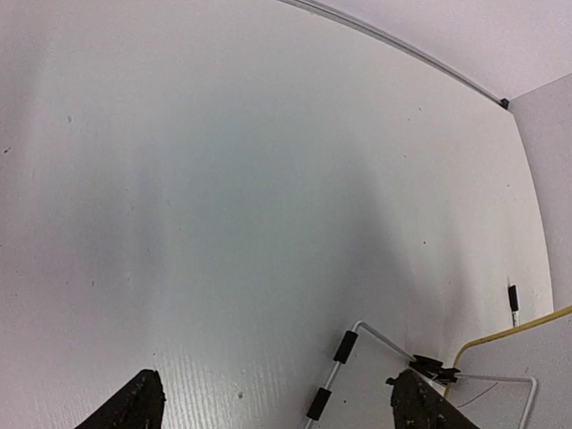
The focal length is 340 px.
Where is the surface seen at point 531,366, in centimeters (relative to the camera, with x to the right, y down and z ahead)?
(20.5, 12.6, 21.4)

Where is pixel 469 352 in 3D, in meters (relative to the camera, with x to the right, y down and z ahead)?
(0.189, 0.141, 0.297)

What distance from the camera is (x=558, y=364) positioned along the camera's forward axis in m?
0.19

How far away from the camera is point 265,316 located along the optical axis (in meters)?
0.24

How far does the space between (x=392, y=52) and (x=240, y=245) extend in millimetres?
353

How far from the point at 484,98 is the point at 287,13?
1.569ft

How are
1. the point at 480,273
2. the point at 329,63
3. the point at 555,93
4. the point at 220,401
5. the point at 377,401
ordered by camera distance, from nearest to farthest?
the point at 220,401, the point at 377,401, the point at 329,63, the point at 480,273, the point at 555,93

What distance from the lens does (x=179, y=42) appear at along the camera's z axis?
25.2cm

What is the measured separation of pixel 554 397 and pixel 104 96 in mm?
399

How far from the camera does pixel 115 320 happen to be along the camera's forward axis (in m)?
0.19

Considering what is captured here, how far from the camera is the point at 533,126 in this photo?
672mm

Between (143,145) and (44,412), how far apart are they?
0.19 metres

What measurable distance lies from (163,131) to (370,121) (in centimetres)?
22.0

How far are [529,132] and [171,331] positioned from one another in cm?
87.6

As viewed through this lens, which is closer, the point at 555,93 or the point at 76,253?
the point at 76,253

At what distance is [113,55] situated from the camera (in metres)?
0.22

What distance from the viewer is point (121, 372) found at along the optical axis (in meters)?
0.18

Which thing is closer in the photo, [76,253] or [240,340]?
[76,253]

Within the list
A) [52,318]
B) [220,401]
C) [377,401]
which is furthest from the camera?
[377,401]

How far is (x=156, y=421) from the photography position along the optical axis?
87 millimetres

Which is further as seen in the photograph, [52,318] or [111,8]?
[111,8]

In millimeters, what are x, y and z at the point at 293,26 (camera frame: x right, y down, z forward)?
(8, -200, 327)

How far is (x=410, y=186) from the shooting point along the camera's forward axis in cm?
36.3
